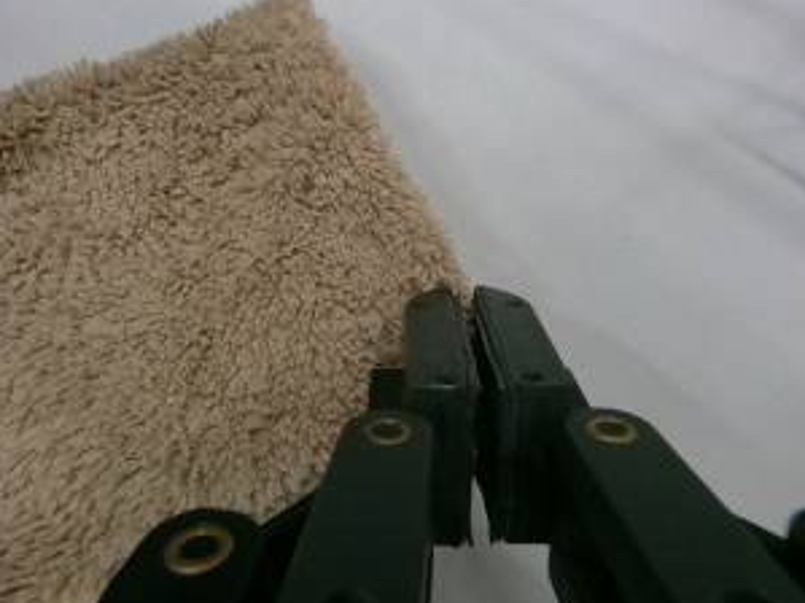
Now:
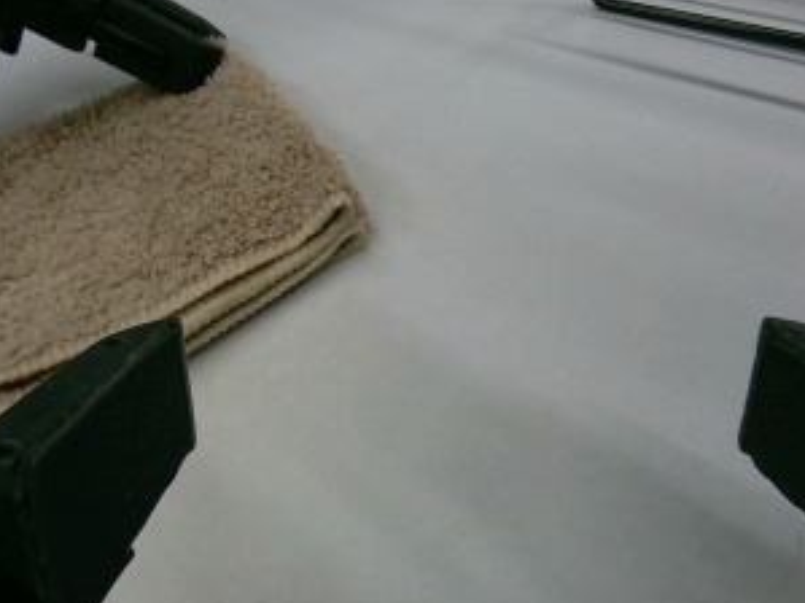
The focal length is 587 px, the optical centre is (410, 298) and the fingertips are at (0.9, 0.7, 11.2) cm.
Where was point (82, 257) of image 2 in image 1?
[66, 404]
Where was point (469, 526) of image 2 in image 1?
out of view
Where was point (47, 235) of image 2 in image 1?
[4, 346]
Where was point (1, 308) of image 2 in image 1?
out of view
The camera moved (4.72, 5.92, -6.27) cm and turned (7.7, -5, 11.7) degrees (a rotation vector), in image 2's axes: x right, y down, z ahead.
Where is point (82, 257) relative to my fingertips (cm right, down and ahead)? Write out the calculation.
Same point in image 1: (66, 404)
Lens distortion: small
Without the rotation = (66, 404) rotated by (-7.7, 5, -11.7) degrees = (155, 544)
Disparity in y = 544 - 257 = 287 px
Pixels from centre = 544 - 298 = 246 px
Depth = (focal length * move down - pixels from centre * move ahead) / disparity = (587 * 5.92 - 246 * (-6.27)) / 287 = (3475.04 - (-1542.42)) / 287 = 5017.46 / 287 = 17.5 cm
Right of the camera = (x - centre x) * depth / focal length = (82 - 410) * 17.5 / 587 = -9.8 cm
Down from the camera = (y - centre y) * depth / focal length = (257 - 298) * 17.5 / 587 = -1.2 cm
From the fingertips = (right, down, depth) - fingertips = (-9.8, -1.2, 17.5) - (0.9, 0.7, 11.2) = (-10.7, -1.9, 6.3) cm
Between the fingers? no
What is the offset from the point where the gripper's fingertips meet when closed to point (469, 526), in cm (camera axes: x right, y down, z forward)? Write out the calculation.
Same point in image 1: out of view, so can't triangulate
Estimated depth ≈ 12.5 cm
Right of the camera = (x - centre x) * depth / focal length = (469 - 410) * 12.5 / 587 = 1.3 cm
Down from the camera = (y - centre y) * depth / focal length = (526 - 298) * 12.5 / 587 = 4.9 cm
From the fingertips = (right, down, depth) - fingertips = (1.3, 4.9, 12.5) - (0.9, 0.7, 11.2) = (0.4, 4.2, 1.3) cm
Between the fingers? no
